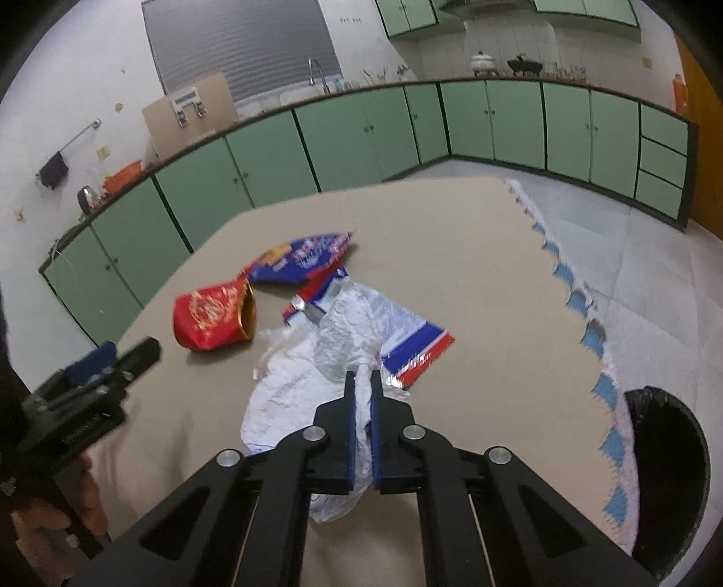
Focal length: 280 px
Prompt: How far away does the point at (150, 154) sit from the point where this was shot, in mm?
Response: 1150 millimetres

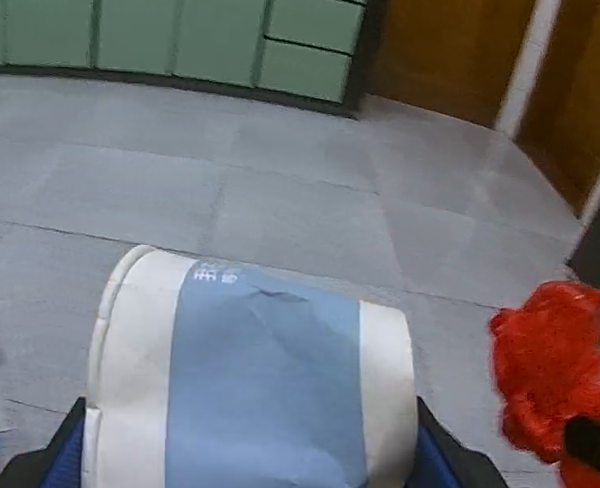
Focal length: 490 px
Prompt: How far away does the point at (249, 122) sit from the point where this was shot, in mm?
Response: 1886 millimetres

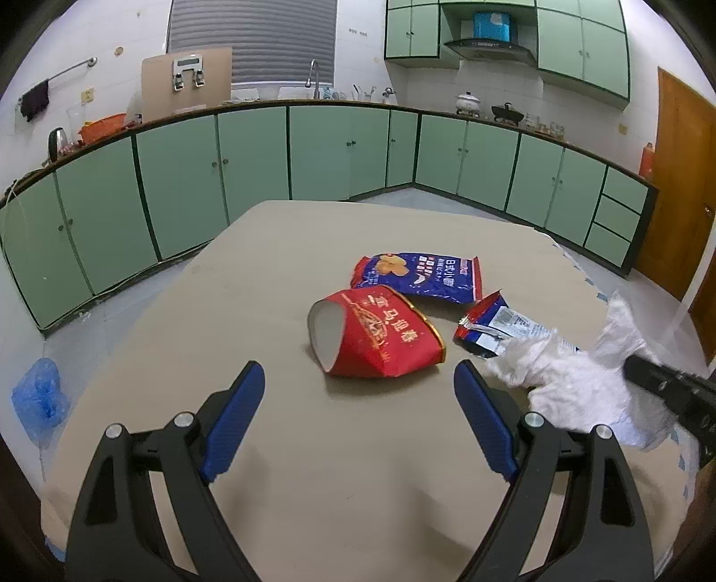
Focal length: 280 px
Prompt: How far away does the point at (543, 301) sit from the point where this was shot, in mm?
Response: 270 millimetres

